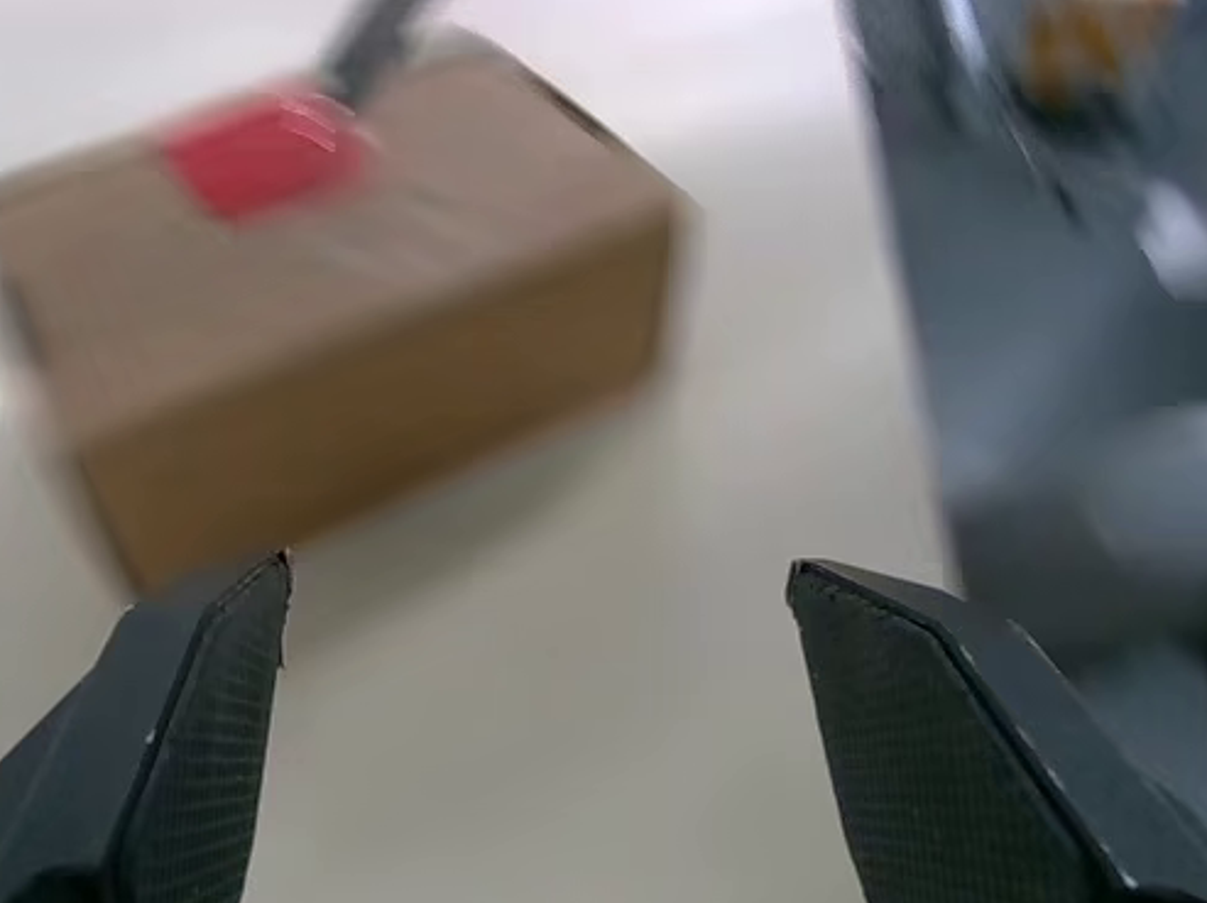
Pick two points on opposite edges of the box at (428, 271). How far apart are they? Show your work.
Actual size ≈ 15.3 cm
Endpoints: (40, 395), (676, 193)
Apparent size = √((676 - 40)² + (395 - 193)²) = 667 px
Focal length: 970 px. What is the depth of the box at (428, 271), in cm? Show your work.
Depth = focal length · actual size / apparent size = 970 · 15.3 / 667 = 22.3 cm
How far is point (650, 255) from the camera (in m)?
0.235
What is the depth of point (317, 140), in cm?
24.9
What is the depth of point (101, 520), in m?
0.206
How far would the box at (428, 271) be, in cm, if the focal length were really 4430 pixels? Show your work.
Depth = focal length · actual size / apparent size = 4430 · 15.3 / 667 = 101.6 cm
